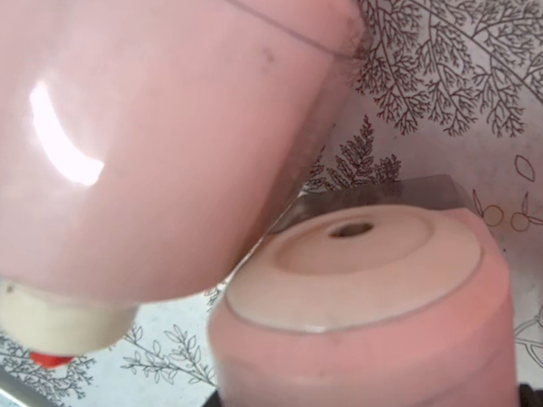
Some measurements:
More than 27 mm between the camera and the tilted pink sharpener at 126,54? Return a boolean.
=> True
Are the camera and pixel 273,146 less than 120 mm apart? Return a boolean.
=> True
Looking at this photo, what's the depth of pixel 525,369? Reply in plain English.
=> Its depth is about 143 mm.
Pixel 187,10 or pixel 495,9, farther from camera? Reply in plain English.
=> Probably pixel 495,9.
